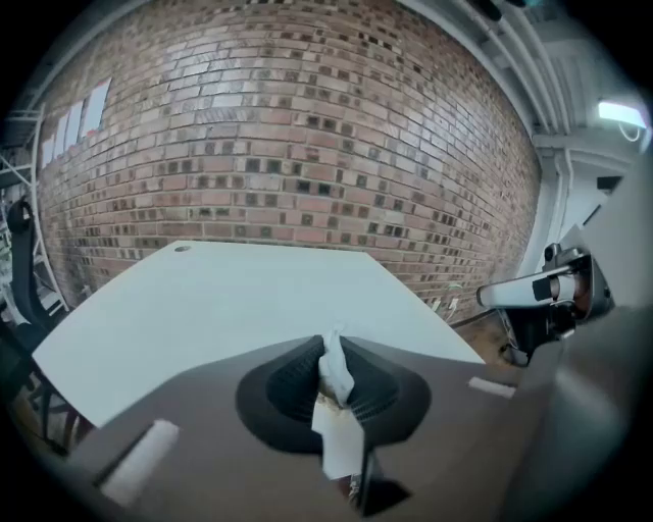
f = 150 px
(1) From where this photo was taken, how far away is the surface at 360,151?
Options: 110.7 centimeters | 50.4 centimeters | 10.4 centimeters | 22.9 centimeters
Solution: 50.4 centimeters
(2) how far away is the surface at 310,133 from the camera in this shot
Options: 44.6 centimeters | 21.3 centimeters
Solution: 44.6 centimeters
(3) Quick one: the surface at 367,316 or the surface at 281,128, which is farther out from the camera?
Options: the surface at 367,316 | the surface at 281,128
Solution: the surface at 281,128
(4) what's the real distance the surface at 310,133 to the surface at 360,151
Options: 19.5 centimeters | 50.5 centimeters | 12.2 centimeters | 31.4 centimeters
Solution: 19.5 centimeters
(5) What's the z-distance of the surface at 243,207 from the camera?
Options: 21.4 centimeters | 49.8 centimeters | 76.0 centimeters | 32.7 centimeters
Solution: 49.8 centimeters
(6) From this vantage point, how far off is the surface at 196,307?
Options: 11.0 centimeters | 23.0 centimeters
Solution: 23.0 centimeters
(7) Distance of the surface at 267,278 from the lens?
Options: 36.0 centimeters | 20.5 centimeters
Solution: 36.0 centimeters
